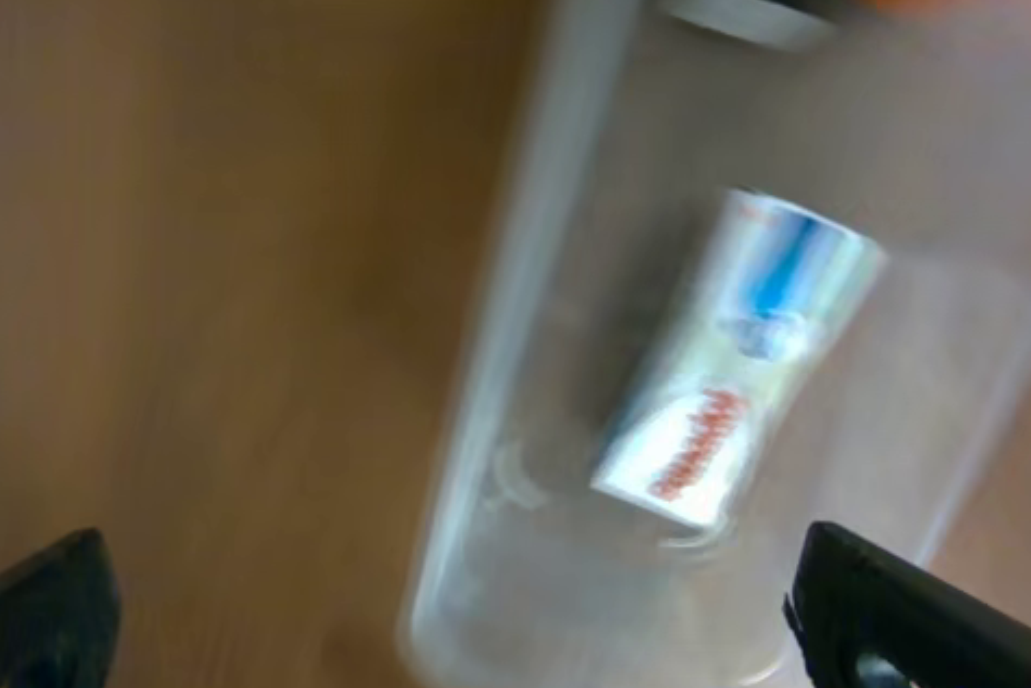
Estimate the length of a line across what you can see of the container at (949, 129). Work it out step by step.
Actual span ~ 21.1 cm
Edges: (495, 247), (1029, 375)
Apparent span = sqrt((1029 - 495)**2 + (375 - 247)**2) = 549 px
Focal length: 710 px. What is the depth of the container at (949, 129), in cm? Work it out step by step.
Distance from the camera = focal length * actual span / apparent span = 710 * 21.1 / 549 = 27.3 cm
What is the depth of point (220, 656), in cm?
36.0
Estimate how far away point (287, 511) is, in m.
0.334
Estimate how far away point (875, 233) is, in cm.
26.4
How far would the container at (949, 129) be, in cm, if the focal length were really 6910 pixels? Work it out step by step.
Distance from the camera = focal length * actual span / apparent span = 6910 * 21.1 / 549 = 265.6 cm
